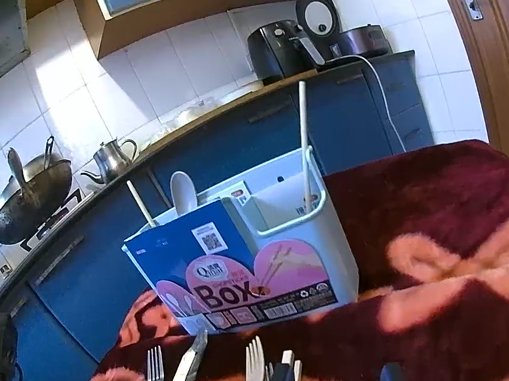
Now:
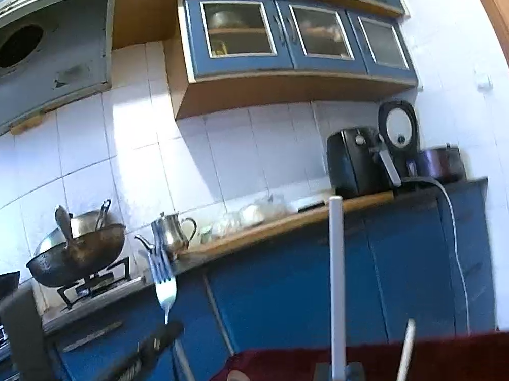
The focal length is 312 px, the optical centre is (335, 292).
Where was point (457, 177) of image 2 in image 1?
[382, 52]
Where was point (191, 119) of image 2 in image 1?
[113, 54]
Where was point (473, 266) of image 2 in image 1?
[410, 131]
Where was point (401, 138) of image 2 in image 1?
[322, 26]
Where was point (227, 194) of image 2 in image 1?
[160, 111]
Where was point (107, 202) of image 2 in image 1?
[50, 140]
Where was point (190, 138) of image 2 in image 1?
[114, 71]
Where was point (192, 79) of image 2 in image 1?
[107, 17]
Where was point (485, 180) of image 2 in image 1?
[412, 52]
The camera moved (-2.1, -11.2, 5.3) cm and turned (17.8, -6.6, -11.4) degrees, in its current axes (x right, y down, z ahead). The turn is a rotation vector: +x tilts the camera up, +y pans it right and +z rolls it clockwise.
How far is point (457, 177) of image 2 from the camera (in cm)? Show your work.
Match in image 1: (382, 52)
Lens distortion: too large to triangulate
Depth: about 122.7 cm
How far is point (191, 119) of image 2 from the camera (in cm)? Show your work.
Match in image 1: (113, 54)
Lens distortion: too large to triangulate
Depth: about 97.2 cm
